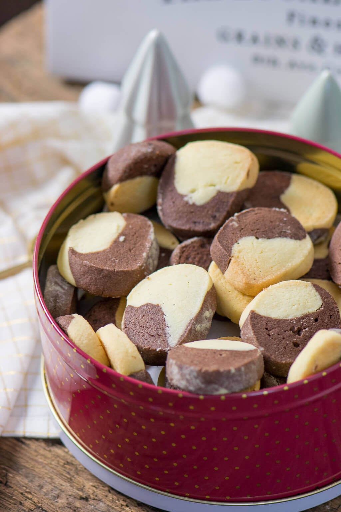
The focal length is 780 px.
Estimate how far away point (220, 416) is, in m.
0.34
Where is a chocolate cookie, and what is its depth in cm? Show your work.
Location: (261, 249)
Edges: (211, 256), (312, 243)
Apparent size = sqrt((312 - 211)^2 + (256 - 243)^2) = 102 px
True size: about 5.0 cm
Depth = focal length * true size / apparent size = 780 * 5.0 / 102 = 38.2 cm
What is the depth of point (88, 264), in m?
0.40
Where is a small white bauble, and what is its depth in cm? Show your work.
Location: (222, 87)
Edges: (197, 85), (245, 89)
Apparent size = sqrt((245 - 197)^2 + (89 - 85)^2) = 48 px
True size: about 3.6 cm
Depth = focal length * true size / apparent size = 780 * 3.6 / 48 = 58.5 cm
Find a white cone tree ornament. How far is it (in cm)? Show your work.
Location: (152, 94)
Edges: (142, 140), (161, 34)
Apparent size = sqrt((161 - 142)^2 + (140 - 34)^2) = 108 px
True size: about 7.1 cm
Depth = focal length * true size / apparent size = 780 * 7.1 / 108 = 51.3 cm
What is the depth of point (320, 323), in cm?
36.9
